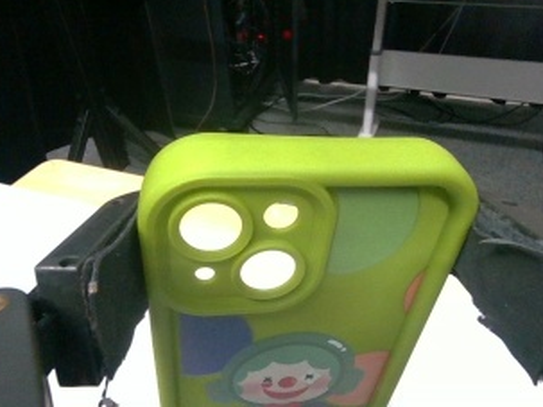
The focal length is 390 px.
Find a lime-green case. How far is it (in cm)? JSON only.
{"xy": [305, 230], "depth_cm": 7.9}
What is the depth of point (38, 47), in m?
1.31
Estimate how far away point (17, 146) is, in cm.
130.6
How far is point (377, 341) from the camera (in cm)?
10.2
